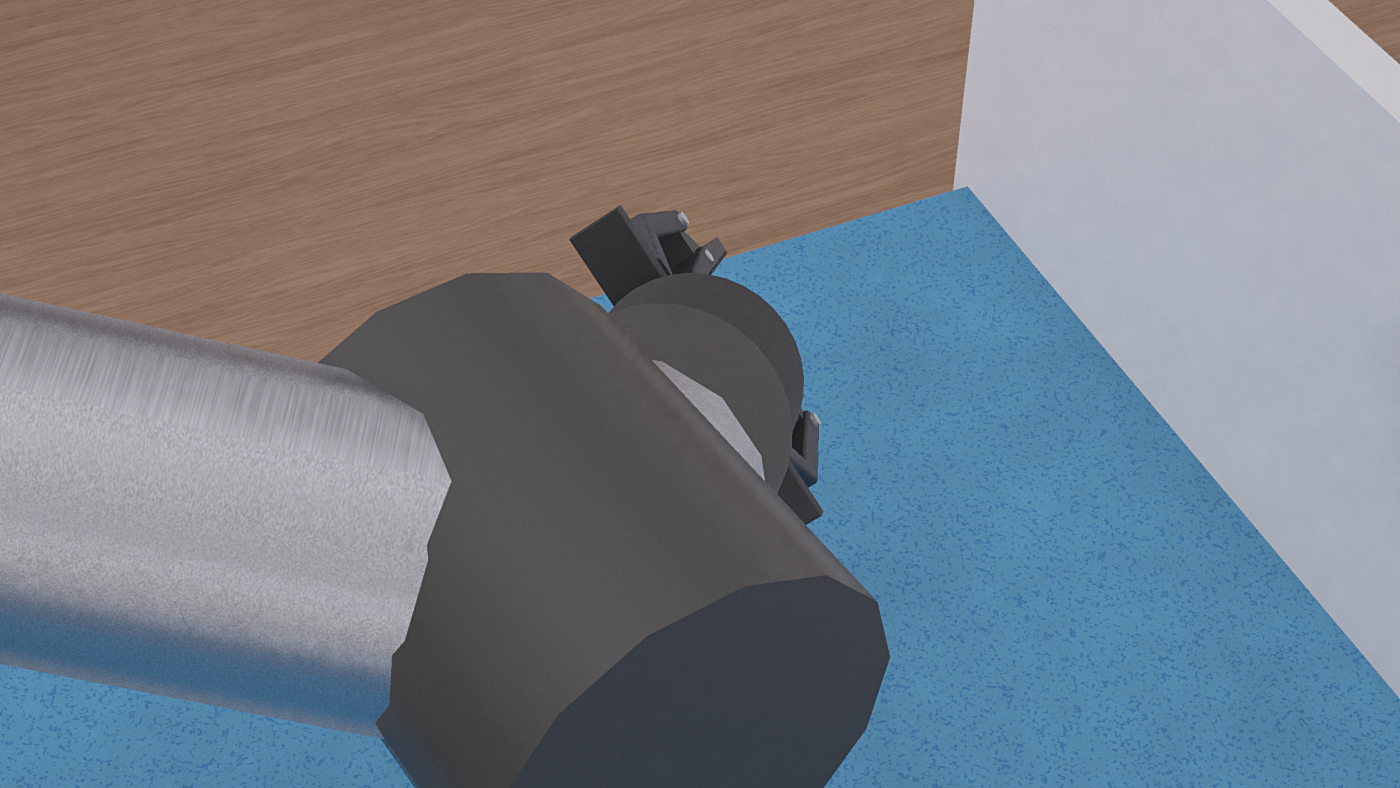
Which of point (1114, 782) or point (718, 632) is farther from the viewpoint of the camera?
point (1114, 782)

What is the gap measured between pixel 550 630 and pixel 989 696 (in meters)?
0.448

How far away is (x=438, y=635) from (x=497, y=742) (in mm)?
28

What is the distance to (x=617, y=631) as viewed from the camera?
1.491ft

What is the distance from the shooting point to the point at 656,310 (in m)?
0.642

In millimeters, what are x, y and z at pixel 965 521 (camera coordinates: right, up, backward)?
(108, -52, -944)

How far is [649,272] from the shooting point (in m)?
0.711

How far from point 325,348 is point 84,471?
1.700 m

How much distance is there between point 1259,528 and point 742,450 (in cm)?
43.2

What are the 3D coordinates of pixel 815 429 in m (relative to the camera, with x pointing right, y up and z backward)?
(0.039, -0.012, -0.771)

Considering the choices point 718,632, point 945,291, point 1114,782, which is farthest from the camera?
point 945,291

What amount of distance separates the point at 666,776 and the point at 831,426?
1.649 feet

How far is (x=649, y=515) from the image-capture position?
1.555 feet

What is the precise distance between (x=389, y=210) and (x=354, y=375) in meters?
1.811

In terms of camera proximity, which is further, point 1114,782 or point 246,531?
point 1114,782

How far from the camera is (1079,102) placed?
97.5cm

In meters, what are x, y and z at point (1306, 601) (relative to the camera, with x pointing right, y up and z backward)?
(0.240, -0.082, -0.916)

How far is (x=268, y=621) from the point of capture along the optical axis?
478 mm

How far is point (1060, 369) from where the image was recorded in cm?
100.9

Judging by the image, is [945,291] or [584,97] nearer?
[945,291]

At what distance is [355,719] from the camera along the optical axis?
0.498 meters

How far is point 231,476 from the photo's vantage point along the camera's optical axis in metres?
0.477

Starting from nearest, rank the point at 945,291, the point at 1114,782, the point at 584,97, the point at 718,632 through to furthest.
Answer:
1. the point at 718,632
2. the point at 1114,782
3. the point at 945,291
4. the point at 584,97
